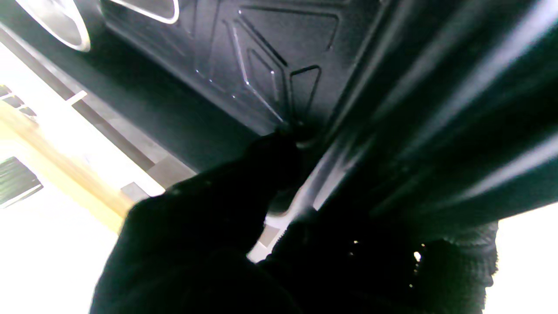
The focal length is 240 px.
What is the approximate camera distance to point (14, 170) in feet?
1.401

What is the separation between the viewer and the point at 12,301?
1.189 ft

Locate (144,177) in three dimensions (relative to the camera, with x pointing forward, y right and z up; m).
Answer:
(0.458, -0.267, -0.034)

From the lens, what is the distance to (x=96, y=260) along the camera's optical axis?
41.1cm

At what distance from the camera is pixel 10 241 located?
1.283 ft

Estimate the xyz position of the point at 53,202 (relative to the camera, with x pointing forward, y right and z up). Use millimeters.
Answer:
(429, -418, -78)

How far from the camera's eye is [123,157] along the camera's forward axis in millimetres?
464

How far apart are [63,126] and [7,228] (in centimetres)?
19.9

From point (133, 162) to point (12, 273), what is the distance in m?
0.246

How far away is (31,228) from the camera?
40.6 cm

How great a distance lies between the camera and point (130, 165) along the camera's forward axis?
0.462m

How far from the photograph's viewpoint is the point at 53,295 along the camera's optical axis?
0.380 meters

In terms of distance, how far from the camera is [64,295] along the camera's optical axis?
38.3 centimetres

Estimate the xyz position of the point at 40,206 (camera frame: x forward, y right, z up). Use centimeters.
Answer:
(42.2, -43.6, -8.5)

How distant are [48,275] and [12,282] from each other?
47mm
